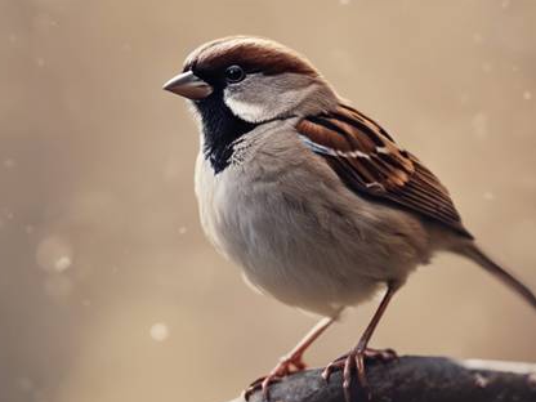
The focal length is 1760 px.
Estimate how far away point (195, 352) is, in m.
0.785
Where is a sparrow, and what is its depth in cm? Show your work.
Pixel: (313, 193)
Opposite edges: (200, 47), (393, 356)
Size in the image = √((393 − 200)² + (356 − 47)²) = 364 px
Physical size ≈ 12.5 cm
Depth = focal length × physical size ÷ size in the image = 1760 × 12.5 ÷ 364 = 60.4 cm
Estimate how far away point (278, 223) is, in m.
0.588
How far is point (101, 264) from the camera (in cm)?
79.8
